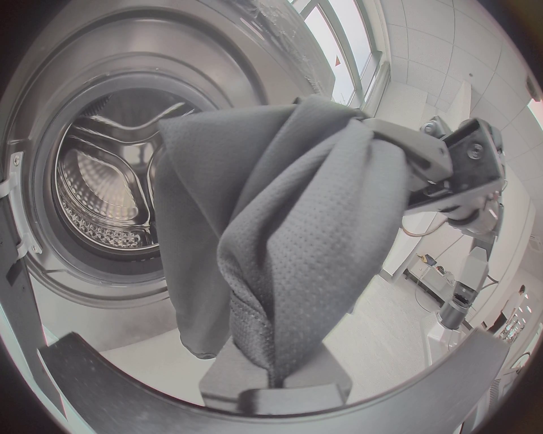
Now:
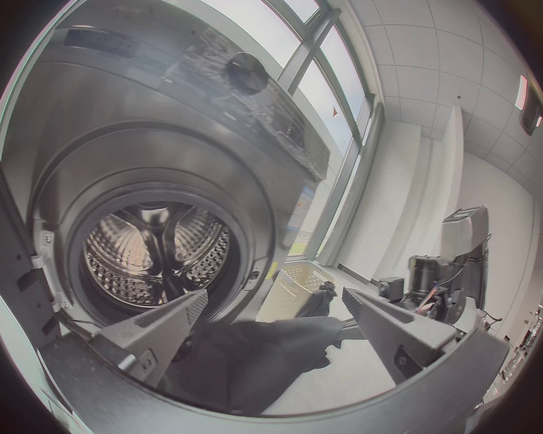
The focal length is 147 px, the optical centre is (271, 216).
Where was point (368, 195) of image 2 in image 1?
hidden
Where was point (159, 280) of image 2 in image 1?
[146, 229]
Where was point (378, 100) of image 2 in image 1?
[385, 58]
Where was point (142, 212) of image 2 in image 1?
[124, 149]
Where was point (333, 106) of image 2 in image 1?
[336, 55]
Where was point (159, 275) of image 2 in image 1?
[146, 223]
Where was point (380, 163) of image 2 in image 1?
hidden
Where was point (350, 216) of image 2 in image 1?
hidden
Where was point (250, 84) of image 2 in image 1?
out of view
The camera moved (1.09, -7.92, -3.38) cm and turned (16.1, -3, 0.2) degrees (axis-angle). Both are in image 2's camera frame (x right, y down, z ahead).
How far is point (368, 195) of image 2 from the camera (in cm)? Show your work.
In image 1: hidden, so can't triangulate
Depth ≈ 205.6 cm
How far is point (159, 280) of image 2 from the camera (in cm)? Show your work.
In image 1: (146, 229)
Lens distortion: too large to triangulate
Depth ≈ 45.0 cm
